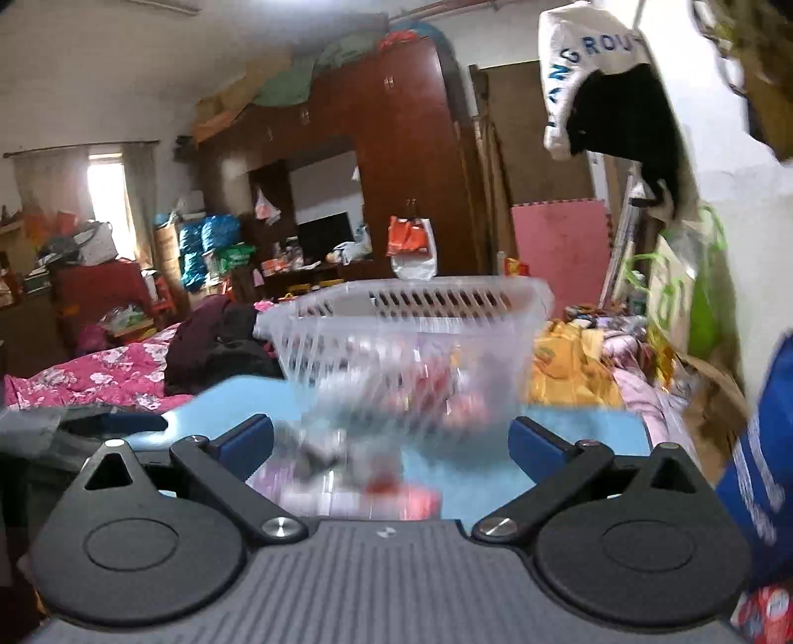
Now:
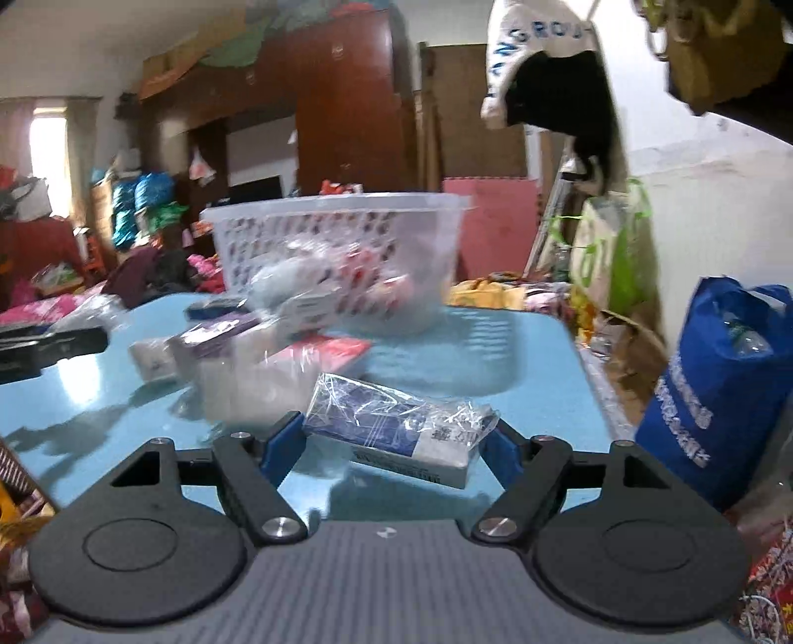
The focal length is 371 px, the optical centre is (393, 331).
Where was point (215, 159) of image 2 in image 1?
[279, 199]
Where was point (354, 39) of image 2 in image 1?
[404, 70]
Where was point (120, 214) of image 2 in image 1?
[188, 256]
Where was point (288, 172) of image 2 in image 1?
[355, 208]
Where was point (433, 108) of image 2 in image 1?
[493, 134]
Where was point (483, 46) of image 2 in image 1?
[535, 66]
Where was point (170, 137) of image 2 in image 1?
[231, 179]
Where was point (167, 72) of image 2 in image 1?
[220, 114]
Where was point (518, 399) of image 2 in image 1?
hidden
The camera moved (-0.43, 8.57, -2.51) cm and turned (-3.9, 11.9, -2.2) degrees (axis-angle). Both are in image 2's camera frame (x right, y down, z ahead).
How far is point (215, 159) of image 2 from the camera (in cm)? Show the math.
Match in image 1: (279, 199)
Lens distortion: too large to triangulate
Estimated depth ≈ 295.6 cm
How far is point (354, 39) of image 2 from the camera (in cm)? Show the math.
Match in image 1: (404, 70)
Lens distortion: too large to triangulate
Estimated depth ≈ 200.6 cm
